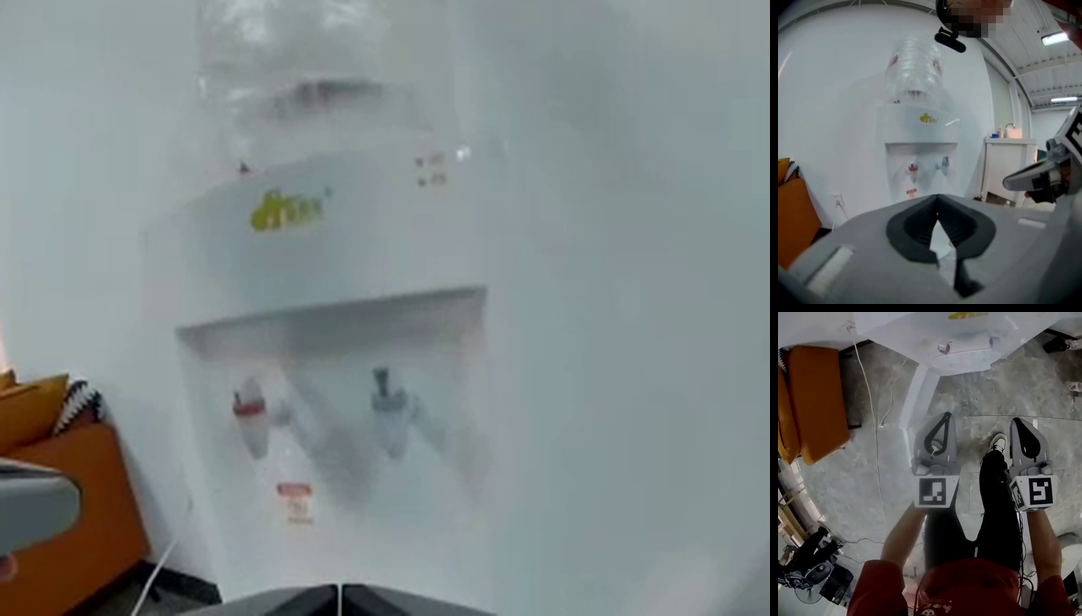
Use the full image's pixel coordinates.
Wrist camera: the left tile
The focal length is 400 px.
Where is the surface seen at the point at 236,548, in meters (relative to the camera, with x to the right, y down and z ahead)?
(-0.143, 0.231, 0.326)

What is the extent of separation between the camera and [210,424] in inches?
12.77

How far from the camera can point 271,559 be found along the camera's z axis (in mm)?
330

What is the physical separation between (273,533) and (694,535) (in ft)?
2.018

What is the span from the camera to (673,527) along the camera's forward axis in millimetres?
484

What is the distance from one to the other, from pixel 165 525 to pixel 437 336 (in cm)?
93.1

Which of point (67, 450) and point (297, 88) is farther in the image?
point (67, 450)

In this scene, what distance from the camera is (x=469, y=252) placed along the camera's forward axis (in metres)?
0.270

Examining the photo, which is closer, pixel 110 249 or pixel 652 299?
pixel 652 299

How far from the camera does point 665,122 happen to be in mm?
488

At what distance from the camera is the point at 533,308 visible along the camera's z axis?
55.3 cm

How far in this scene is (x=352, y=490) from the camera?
31.1 centimetres

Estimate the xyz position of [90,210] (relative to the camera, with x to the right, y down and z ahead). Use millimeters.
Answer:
(-682, -261, 818)

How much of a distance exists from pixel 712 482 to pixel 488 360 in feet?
1.622

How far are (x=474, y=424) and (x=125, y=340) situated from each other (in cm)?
82.7

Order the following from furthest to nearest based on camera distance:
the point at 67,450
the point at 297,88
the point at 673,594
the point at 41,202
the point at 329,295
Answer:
the point at 41,202 > the point at 67,450 > the point at 673,594 > the point at 297,88 > the point at 329,295

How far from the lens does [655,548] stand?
0.491 m

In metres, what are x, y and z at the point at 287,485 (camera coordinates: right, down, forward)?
(-0.086, 0.156, 0.323)

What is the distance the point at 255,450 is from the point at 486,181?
0.283m

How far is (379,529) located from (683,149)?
1.979 feet

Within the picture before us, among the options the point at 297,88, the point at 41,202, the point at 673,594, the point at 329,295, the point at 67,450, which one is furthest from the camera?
the point at 41,202

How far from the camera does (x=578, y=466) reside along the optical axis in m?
0.531

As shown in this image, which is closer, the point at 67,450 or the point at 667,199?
the point at 667,199
